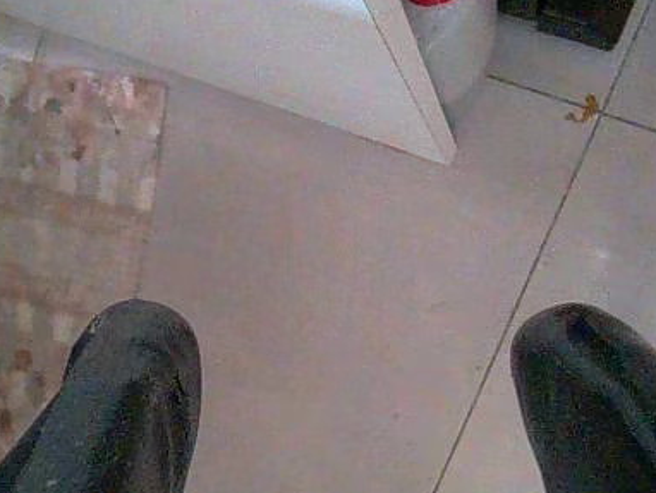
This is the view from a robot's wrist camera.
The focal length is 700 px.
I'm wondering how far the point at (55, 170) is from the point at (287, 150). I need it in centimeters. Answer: About 27.7 cm.
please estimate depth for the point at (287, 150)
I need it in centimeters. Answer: About 68.8 cm.
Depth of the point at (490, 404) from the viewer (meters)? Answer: About 0.624 m.
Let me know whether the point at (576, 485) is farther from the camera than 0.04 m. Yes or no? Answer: Yes.
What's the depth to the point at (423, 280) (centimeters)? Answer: About 64.3 cm.
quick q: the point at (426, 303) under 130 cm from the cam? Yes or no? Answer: Yes.
